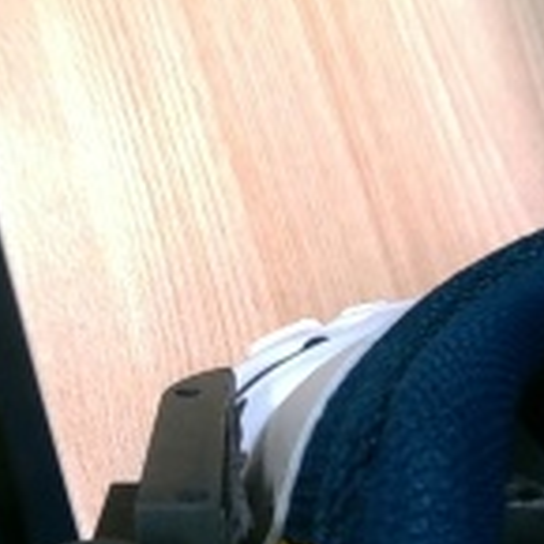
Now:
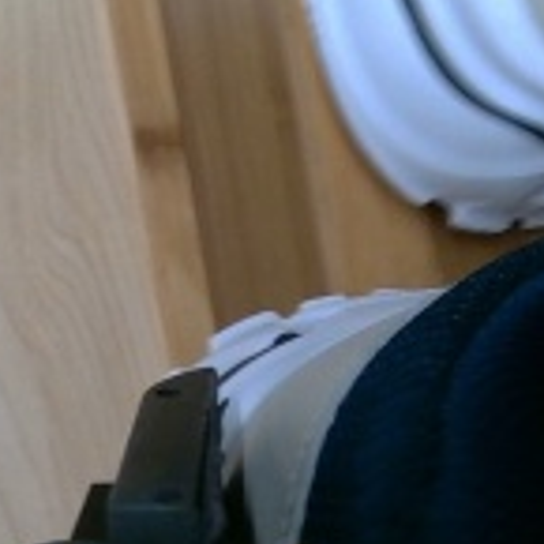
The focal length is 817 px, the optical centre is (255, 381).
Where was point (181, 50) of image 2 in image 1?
out of view
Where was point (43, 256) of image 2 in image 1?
out of view
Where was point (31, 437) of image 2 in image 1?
out of view
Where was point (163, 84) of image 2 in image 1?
out of view
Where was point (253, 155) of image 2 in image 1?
out of view
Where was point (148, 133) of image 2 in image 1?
out of view
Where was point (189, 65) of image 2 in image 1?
out of view
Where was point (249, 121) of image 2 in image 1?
out of view
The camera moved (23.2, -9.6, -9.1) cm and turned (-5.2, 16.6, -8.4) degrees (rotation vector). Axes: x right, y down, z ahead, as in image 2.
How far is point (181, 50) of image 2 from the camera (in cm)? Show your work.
In image 1: out of view, so can't triangulate
Estimated depth ≈ 34.5 cm
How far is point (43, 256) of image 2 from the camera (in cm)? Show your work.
In image 1: out of view, so can't triangulate
Estimated depth ≈ 32.6 cm
